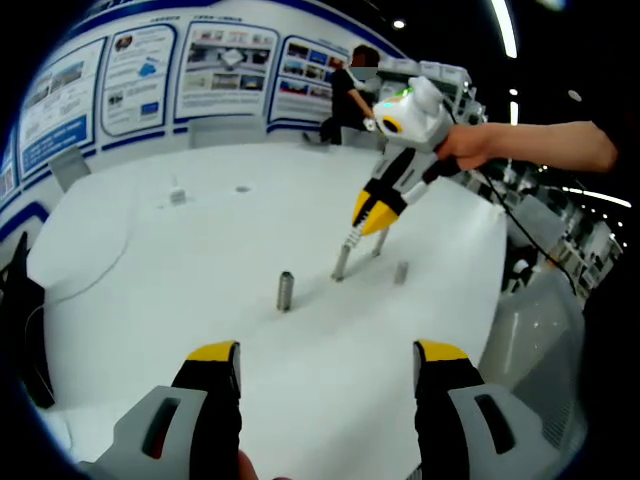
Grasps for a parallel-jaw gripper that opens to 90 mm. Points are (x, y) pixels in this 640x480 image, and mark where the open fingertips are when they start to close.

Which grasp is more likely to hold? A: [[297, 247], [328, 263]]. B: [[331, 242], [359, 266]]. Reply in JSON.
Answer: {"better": "B", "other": "misses"}

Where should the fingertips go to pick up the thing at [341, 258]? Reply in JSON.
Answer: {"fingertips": [[336, 247], [354, 261]]}

